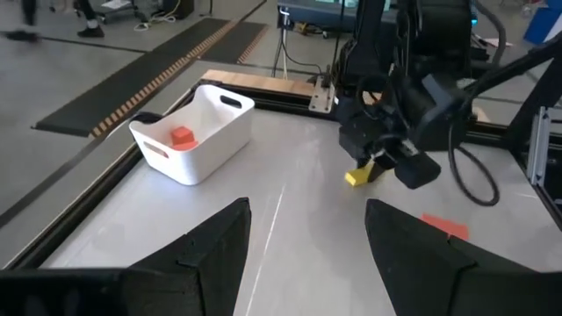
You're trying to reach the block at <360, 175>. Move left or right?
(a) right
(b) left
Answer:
a
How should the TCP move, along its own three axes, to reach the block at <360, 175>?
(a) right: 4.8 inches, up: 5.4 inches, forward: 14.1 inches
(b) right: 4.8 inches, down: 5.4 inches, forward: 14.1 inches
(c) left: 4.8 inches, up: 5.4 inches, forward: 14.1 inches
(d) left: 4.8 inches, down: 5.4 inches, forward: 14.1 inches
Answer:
b
